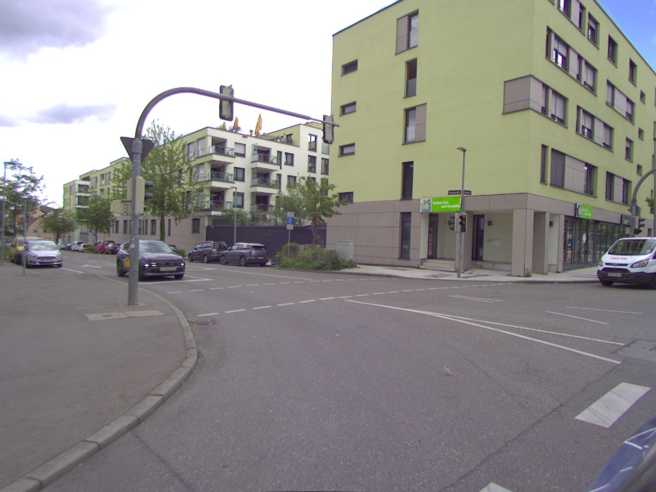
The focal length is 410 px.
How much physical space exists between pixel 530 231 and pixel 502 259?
190 inches

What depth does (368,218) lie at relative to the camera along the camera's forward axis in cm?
2749

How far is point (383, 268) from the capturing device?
2246cm

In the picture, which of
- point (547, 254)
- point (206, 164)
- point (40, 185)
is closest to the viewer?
point (547, 254)

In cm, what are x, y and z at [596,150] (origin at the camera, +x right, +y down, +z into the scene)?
(1684, -580, 2625)

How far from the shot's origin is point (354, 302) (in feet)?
33.8

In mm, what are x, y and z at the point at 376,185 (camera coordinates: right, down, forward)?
(3185, -3863, 27038)

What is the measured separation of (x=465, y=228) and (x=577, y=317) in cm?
1097

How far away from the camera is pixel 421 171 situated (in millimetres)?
24539

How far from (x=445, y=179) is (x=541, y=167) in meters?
4.77

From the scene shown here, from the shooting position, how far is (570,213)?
23.7m

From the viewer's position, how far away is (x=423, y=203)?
79.4 ft

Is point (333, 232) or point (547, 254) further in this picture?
point (333, 232)

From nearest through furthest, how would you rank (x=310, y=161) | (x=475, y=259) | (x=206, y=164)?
(x=475, y=259) < (x=206, y=164) < (x=310, y=161)

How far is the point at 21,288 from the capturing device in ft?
39.9

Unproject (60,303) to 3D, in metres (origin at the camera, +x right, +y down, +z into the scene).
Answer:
(-6.43, 1.32, 9.51)

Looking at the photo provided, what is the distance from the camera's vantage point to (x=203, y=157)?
4570 centimetres

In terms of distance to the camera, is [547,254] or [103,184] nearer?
[547,254]

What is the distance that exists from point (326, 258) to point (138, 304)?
44.2ft

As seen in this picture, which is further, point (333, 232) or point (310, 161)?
point (310, 161)

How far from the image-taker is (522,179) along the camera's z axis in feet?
66.6

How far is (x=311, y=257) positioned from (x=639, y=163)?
91.7ft

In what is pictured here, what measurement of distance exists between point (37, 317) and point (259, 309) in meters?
4.38
